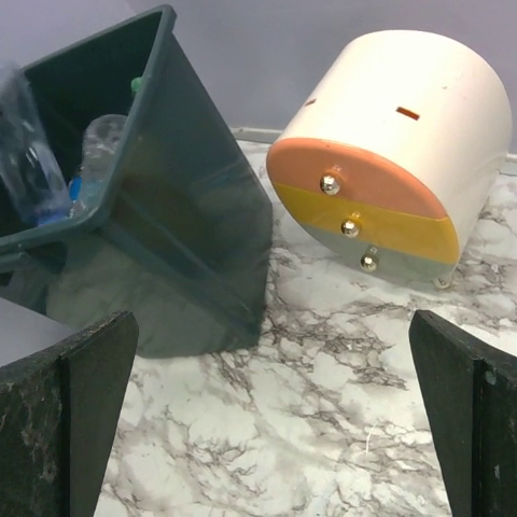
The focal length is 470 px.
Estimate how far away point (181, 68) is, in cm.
52.4
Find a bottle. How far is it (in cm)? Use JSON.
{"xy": [102, 135], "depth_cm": 45.5}
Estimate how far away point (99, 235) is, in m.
0.40
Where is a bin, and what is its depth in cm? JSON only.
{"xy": [159, 257], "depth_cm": 45.9}
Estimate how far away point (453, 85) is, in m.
0.45
